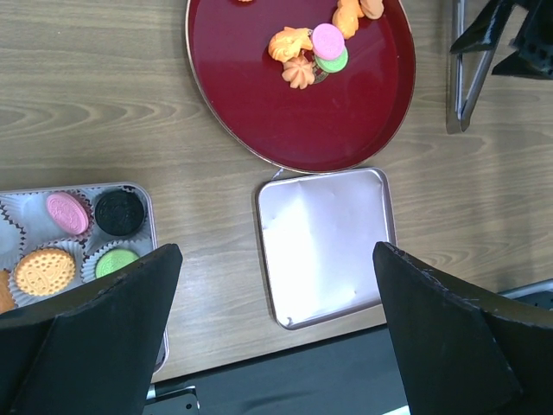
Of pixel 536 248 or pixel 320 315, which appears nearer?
pixel 320 315

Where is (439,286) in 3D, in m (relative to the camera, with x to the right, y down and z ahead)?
(0.043, 0.021, 0.091)

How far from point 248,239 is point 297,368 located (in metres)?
0.177

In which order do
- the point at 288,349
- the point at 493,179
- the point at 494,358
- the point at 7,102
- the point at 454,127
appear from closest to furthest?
1. the point at 494,358
2. the point at 7,102
3. the point at 288,349
4. the point at 454,127
5. the point at 493,179

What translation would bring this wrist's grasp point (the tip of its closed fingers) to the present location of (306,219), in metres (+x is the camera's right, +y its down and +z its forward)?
(0.035, -0.006, 0.277)

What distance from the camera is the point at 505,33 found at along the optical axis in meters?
0.549

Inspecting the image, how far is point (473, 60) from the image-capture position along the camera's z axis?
518 millimetres

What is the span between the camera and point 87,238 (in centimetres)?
32.3

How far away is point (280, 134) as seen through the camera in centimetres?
41.2

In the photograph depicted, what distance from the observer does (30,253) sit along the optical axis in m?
0.304

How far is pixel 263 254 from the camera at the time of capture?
407 millimetres

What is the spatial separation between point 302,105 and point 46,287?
1.113 feet

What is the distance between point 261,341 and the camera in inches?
16.08

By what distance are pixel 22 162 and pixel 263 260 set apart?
268 mm

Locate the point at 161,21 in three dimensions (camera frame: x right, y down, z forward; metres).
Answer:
(-0.131, -0.208, 0.369)

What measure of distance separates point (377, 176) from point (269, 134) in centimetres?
16.3

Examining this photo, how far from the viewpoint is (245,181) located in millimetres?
401

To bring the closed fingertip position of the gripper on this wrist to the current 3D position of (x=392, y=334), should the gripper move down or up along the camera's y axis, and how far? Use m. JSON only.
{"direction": "down", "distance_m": 0.029}

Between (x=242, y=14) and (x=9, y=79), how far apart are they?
0.253 metres

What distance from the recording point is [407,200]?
48.2cm

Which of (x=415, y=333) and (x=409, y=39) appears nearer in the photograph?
(x=415, y=333)

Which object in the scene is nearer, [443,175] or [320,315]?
[320,315]

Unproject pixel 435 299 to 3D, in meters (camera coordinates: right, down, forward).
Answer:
(0.041, 0.024, 0.089)

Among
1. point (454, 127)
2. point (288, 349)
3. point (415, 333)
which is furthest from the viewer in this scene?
point (454, 127)

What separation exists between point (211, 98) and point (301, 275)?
0.778ft

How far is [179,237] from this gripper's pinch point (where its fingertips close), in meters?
0.252

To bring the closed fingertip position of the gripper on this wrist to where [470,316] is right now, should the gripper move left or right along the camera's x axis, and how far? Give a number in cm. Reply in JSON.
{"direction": "right", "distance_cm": 4.3}
